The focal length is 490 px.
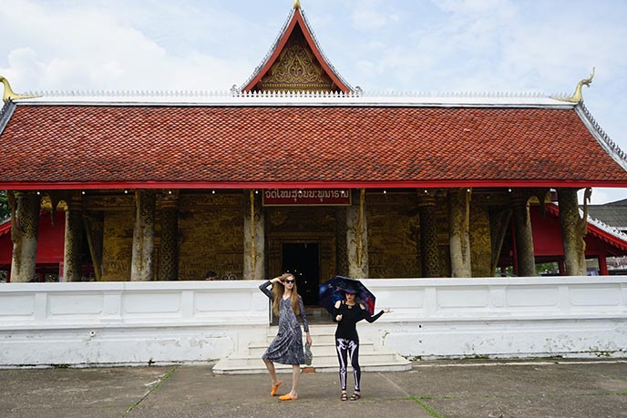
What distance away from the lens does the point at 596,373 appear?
7008 millimetres

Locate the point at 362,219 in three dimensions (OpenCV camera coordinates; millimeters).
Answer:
(1012, 208, 10188)

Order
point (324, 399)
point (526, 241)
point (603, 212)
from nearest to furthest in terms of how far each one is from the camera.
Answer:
point (324, 399)
point (526, 241)
point (603, 212)

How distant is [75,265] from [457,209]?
9.15 metres

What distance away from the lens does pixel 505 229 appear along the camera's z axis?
13648 mm

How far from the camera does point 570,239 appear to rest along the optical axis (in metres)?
10.6

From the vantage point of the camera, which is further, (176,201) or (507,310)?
(176,201)

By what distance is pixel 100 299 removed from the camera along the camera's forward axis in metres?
8.21

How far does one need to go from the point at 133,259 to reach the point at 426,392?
6.86 metres

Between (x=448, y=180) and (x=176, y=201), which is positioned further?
(x=176, y=201)

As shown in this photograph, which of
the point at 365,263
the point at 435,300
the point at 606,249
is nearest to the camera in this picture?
the point at 435,300

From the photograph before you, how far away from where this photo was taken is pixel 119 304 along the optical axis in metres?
8.18

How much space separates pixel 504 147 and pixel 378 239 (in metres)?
4.04

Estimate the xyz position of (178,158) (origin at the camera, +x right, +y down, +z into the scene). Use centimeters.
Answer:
(-276, -104, 1000)

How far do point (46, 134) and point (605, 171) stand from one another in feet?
39.0

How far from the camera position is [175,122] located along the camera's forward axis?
11.5 metres

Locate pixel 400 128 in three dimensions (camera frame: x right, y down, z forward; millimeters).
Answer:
(2048, -1888, 11547)

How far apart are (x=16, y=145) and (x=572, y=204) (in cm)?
1196

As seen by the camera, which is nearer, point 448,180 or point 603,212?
point 448,180

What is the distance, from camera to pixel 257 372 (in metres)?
7.06

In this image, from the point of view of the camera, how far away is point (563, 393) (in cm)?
572

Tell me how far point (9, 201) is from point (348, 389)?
25.4 feet

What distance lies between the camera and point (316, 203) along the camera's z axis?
10188 mm
